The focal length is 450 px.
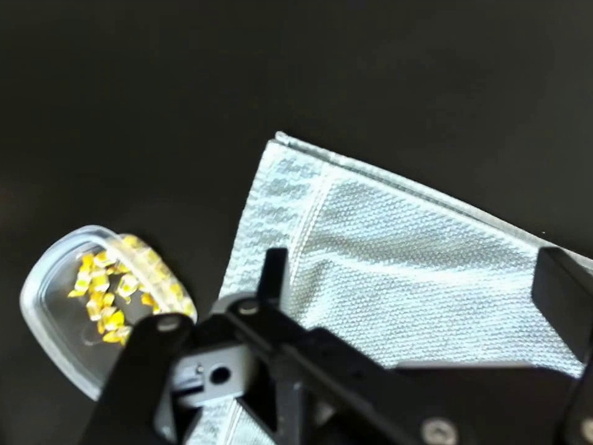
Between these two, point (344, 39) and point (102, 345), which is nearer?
point (344, 39)

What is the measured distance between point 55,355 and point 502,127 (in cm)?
49.7

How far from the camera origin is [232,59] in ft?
1.268

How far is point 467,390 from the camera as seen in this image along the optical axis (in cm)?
8.7

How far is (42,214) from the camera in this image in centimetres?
51.3

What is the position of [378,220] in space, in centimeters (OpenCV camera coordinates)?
(6.8, -0.1, 37.3)

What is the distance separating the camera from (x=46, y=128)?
0.477m

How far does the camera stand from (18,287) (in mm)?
560

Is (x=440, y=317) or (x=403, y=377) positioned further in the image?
(x=440, y=317)

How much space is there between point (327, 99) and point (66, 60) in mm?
260

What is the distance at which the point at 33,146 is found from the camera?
0.490 meters

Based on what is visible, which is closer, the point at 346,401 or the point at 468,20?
the point at 346,401

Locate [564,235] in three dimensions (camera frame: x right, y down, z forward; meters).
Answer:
(0.202, 0.010, 0.327)

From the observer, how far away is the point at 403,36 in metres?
0.333

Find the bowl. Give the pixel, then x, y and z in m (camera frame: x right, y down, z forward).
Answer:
(37, 296), at (-0.273, 0.079, 0.503)

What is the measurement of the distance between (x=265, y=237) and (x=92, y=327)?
235 mm

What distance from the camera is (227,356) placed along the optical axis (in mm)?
115

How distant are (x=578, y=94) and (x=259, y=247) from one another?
284 millimetres
